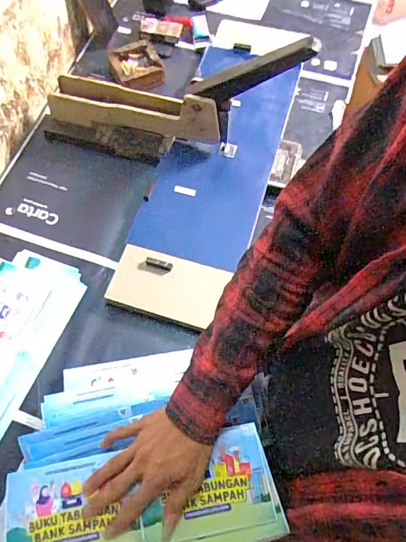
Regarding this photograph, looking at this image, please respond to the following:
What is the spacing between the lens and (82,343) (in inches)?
26.57

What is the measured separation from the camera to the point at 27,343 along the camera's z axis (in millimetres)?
644

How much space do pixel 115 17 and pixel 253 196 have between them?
1.827 ft

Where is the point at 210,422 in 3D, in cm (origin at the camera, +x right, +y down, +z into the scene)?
(0.8, 16.6, 45.4)

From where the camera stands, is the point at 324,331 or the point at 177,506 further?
the point at 177,506

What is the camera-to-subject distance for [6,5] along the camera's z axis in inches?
27.96

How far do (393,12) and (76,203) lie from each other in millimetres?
1729

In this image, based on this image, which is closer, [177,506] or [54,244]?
[177,506]

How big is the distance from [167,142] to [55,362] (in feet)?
1.48

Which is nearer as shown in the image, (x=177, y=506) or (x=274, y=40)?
(x=177, y=506)

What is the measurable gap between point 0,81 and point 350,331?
75.4cm

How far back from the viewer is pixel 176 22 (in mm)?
968

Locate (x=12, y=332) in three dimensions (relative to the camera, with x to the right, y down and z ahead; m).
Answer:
(-0.298, 0.096, 0.637)

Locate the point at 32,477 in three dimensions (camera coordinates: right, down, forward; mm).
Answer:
(-207, 250, 492)

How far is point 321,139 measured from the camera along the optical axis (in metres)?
0.90

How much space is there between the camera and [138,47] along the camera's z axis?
2.991 feet

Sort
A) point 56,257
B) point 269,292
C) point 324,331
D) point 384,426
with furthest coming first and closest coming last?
1. point 56,257
2. point 269,292
3. point 324,331
4. point 384,426

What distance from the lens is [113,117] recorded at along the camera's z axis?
778 mm

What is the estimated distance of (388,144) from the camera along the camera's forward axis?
304 millimetres

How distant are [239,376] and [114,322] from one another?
1.003 ft

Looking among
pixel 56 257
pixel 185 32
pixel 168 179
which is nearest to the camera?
pixel 56 257

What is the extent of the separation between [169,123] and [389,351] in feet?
1.89

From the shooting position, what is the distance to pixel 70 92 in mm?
784
